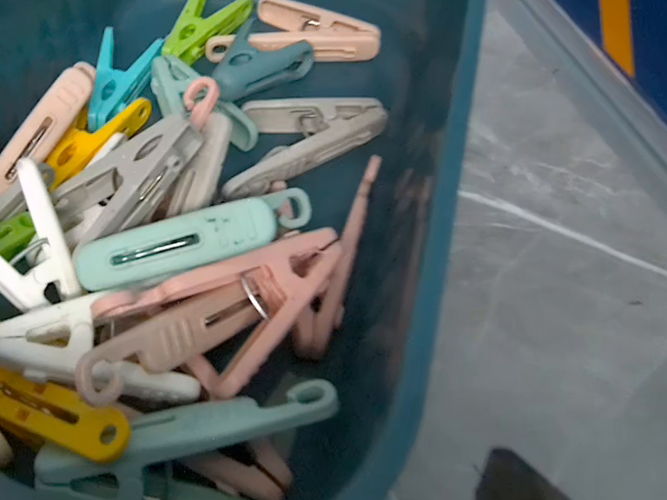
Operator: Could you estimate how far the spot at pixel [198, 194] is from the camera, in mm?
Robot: 194
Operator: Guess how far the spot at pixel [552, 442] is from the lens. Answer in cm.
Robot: 20.6
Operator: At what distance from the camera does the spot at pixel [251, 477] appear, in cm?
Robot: 16.3
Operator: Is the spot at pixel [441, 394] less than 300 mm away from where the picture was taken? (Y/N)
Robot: Y
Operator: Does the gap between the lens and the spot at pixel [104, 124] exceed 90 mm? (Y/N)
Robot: Y
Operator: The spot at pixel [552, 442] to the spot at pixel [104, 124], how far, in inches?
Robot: 7.1
